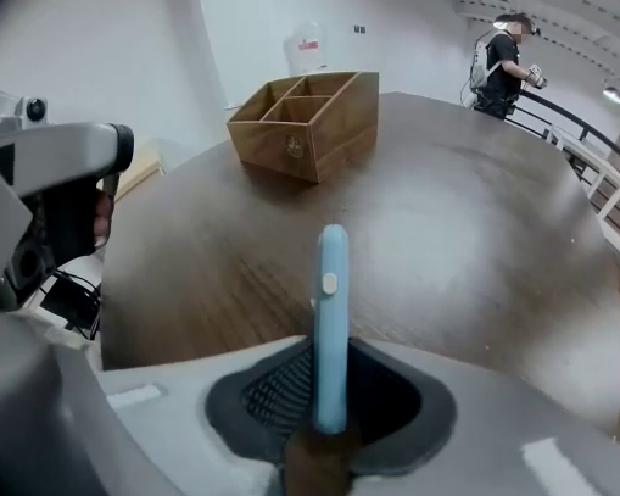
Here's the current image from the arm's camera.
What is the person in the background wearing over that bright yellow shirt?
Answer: The shirt is black, with a light-colored backpack.
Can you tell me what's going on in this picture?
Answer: A gripper holds a slim light blue object over a dark brown table with a wooden compartment box on it, while a person stands in the background.
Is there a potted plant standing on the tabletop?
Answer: No, there is no potted plant on the tabletop.
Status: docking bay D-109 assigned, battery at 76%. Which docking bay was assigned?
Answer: Docking bay D-109.
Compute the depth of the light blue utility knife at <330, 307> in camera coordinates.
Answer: ~3.3 inches
